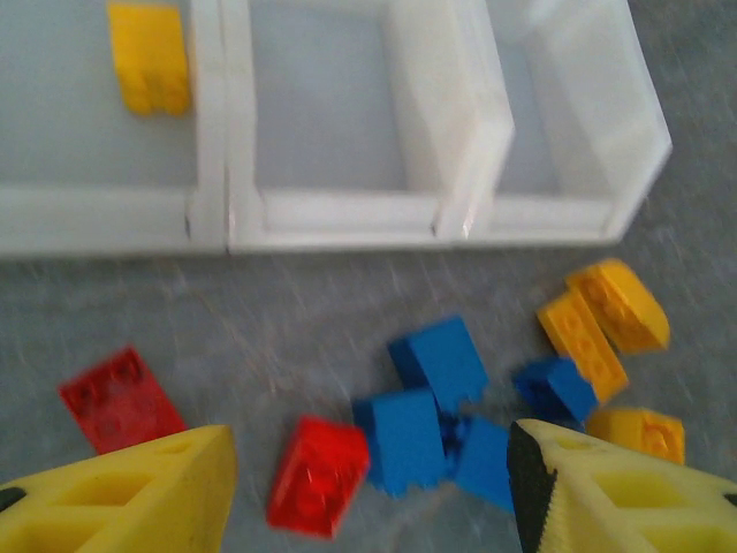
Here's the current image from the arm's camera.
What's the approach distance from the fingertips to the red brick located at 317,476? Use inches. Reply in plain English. To be level with the red brick located at 317,476, the gripper must still advance 2.8in.
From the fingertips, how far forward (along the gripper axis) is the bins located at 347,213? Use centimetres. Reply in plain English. Measured along the approach axis, the fingertips are short of the bins located at 347,213 by 13.9cm.
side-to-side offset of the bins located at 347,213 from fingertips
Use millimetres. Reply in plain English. Lining my fingers up with the bins located at 347,213 takes a sideways move of 11mm left.
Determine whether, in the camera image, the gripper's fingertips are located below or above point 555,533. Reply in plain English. The gripper's fingertips appear above point 555,533 in the camera image.
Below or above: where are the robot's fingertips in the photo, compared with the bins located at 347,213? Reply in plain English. The robot's fingertips appear below the bins located at 347,213 in the photo.
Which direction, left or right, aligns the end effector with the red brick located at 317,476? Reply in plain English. In the photo, the red brick located at 317,476 is found to the left of the gripper.
